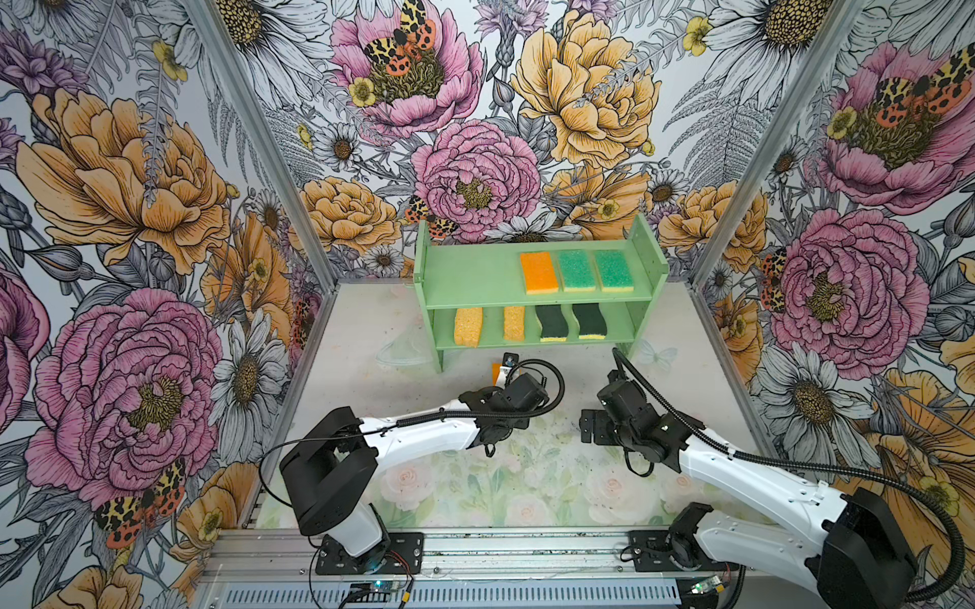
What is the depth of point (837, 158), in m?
0.78
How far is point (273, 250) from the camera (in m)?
0.98
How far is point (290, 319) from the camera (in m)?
1.06
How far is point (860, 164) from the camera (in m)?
0.72
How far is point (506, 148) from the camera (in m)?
0.96
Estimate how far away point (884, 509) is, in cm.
42.4
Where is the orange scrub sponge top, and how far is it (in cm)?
(540, 277), 84.2 cm
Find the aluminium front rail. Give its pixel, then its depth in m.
(475, 552), 0.765 m
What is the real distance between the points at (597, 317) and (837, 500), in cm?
57.6
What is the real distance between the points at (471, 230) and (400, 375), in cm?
46.8
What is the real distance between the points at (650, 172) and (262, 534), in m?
1.23
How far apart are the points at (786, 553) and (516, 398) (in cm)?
41.4
